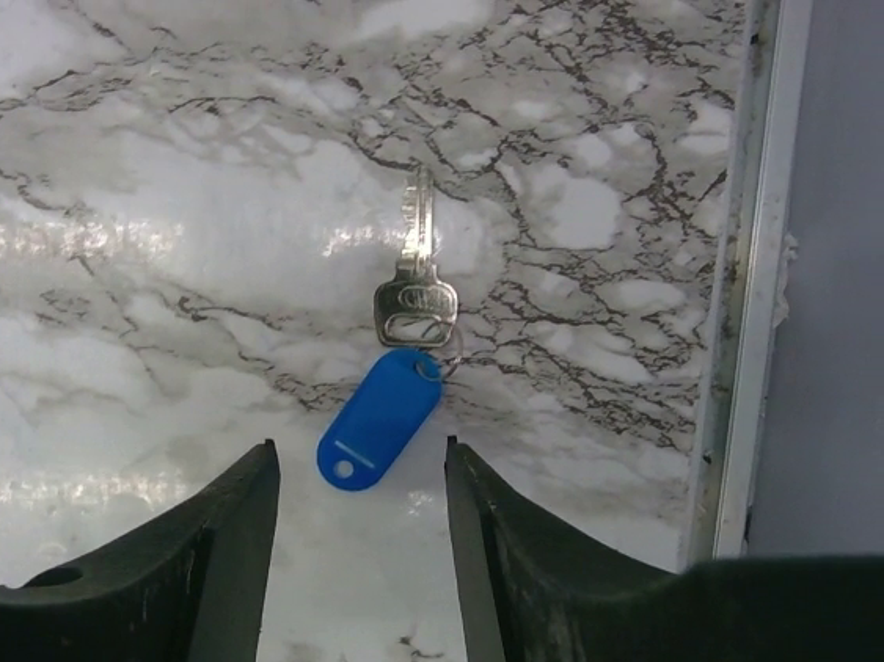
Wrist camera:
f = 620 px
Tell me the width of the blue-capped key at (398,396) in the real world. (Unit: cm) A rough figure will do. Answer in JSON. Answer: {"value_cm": 2}
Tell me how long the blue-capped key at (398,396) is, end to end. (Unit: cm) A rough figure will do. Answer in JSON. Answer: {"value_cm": 5}
